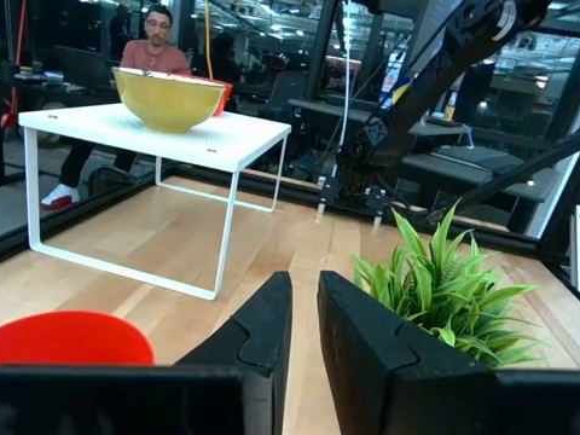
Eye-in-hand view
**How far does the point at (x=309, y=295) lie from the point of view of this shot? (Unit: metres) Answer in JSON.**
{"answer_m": 0.468}

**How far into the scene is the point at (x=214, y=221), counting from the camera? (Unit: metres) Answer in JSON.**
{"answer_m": 0.614}

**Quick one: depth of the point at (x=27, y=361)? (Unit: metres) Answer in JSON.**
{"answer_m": 0.257}

